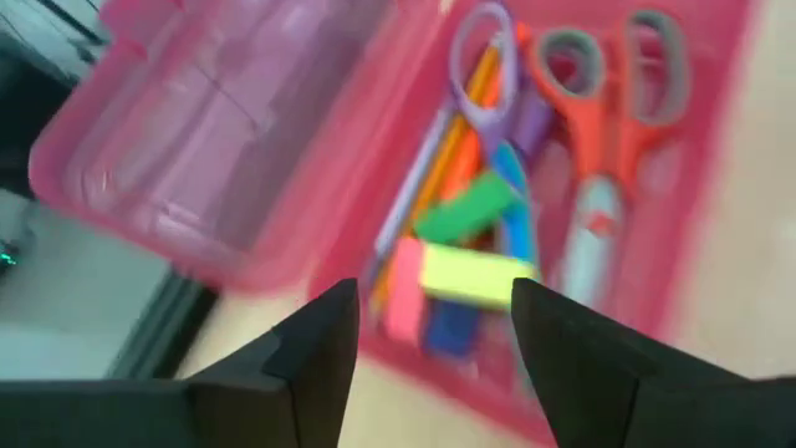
[request] Someone told to hand over the left one of the red scissors and the blue eraser at pixel column 452, row 330, as seen in this photo, gives the red scissors. Was that wrong?
Options: yes | no
[reply] yes
[request] If a cloth were dragged sideways across the view toward the left, which would be the final one it met, the blue eraser at pixel column 452, row 330 or the red scissors?
Options: the red scissors | the blue eraser
[reply] the blue eraser
[request] If this picture were rotated 90 degrees clockwise, which of the blue eraser at pixel column 452, row 330 or the red scissors would be further left?
Options: the red scissors | the blue eraser
[reply] the blue eraser
